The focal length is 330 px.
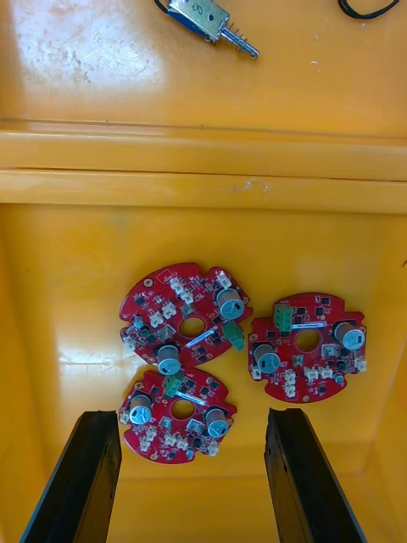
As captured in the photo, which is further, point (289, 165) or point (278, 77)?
point (278, 77)

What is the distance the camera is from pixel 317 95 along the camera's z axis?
0.647ft

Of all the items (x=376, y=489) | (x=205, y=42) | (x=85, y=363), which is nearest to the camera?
(x=205, y=42)

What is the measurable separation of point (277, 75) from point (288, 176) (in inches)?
3.21

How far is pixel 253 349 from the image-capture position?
0.820 feet

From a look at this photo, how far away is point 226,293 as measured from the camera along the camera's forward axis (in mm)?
223

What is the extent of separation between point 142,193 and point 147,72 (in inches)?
3.41

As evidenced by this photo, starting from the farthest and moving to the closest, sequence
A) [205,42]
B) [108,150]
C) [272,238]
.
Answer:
1. [272,238]
2. [205,42]
3. [108,150]

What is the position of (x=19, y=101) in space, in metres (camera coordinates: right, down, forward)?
(-0.102, -0.094, 0.191)

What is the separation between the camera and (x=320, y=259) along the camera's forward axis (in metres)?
0.235

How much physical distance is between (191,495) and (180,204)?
0.918 ft

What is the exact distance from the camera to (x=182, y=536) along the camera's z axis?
0.274 m

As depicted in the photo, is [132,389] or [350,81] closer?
[350,81]

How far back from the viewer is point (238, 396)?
27.7cm

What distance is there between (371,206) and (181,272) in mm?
117

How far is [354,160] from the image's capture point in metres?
0.149

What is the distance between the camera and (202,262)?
9.12 inches

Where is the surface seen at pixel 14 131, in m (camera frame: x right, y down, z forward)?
(-0.075, -0.055, 0.138)

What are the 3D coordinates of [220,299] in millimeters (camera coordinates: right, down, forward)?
(17, 24, 221)

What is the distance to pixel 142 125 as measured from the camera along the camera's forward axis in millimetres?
198

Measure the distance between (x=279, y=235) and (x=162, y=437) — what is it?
0.189 m

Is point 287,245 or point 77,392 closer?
point 287,245

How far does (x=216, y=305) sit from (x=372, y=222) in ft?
0.399
